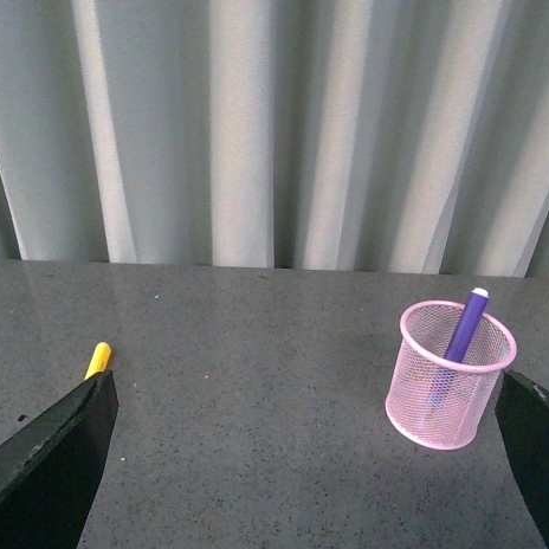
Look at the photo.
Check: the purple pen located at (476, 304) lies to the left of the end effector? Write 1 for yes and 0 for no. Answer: 0
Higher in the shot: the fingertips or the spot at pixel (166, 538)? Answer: the fingertips
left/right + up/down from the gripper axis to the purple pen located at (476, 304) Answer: 17.5 cm to the right, then 13.9 cm down
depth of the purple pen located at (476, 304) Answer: around 39.7 cm
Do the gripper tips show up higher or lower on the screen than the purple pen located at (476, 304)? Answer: lower
